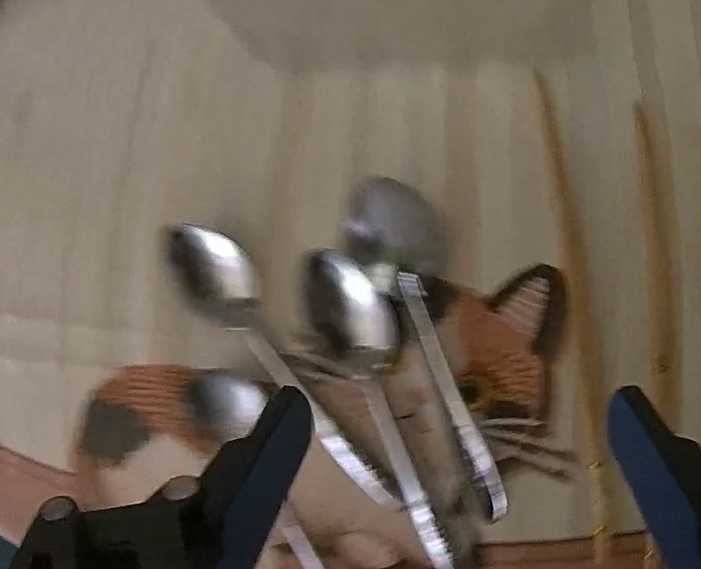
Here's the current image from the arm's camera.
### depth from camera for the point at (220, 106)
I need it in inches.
It's roughly 8.4 in from the lens.

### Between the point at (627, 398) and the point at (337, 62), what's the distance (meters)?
About 0.185 m, straight-line.

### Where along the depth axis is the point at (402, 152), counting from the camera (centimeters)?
Approximately 19.3 cm.

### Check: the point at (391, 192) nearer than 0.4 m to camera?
yep

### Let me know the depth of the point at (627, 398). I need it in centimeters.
I'd estimate 8.6 cm.

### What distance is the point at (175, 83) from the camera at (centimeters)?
The depth is 22.2 cm.

